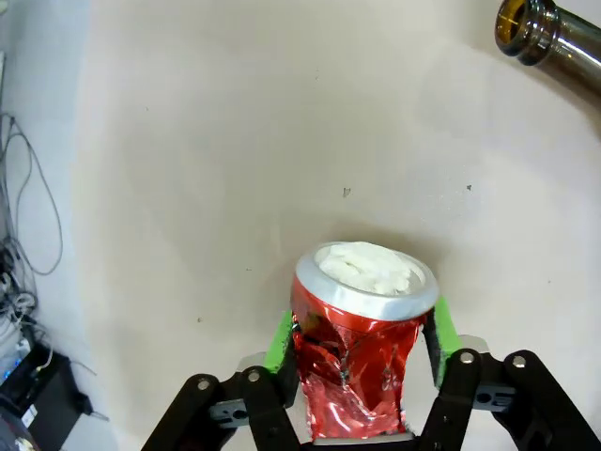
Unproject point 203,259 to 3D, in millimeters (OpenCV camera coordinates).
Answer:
(-43, 13, 148)

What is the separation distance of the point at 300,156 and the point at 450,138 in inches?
2.32

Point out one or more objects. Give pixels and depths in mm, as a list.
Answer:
- can [362, 367]: 109 mm

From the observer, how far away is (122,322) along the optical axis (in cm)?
16.8

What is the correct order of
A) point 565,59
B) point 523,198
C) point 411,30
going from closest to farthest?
point 565,59
point 411,30
point 523,198

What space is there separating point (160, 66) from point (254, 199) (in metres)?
0.067

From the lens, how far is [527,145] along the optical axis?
0.383 feet

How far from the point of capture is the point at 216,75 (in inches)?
4.62

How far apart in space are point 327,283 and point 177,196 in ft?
0.241

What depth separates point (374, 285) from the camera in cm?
11.4

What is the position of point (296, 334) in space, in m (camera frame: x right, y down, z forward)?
(-0.001, 0.038, 0.121)

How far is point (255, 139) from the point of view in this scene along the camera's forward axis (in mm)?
126

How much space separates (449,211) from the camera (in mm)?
131

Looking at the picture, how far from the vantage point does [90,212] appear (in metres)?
0.144

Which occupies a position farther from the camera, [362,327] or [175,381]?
[175,381]

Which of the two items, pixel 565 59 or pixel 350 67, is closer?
pixel 565 59

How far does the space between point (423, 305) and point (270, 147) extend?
8.0 cm

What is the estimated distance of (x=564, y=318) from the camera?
148 mm
